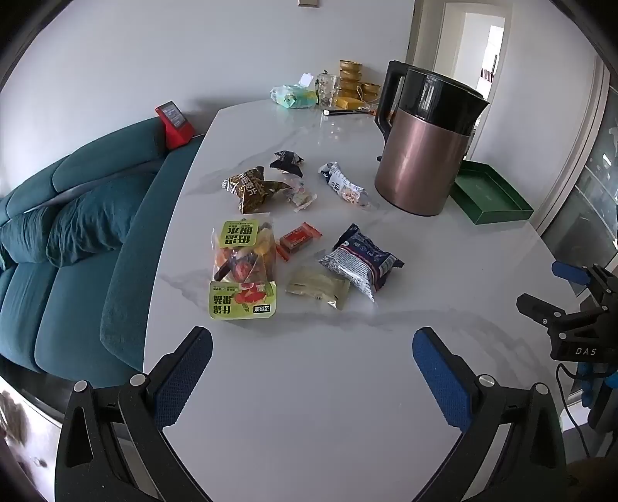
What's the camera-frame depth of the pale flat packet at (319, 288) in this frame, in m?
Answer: 0.256
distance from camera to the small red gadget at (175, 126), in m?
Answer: 0.700
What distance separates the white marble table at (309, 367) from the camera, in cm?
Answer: 21.7
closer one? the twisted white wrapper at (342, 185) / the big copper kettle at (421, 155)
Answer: big copper kettle
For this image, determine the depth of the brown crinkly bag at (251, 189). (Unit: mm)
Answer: 326
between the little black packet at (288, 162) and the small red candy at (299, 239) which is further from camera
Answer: little black packet
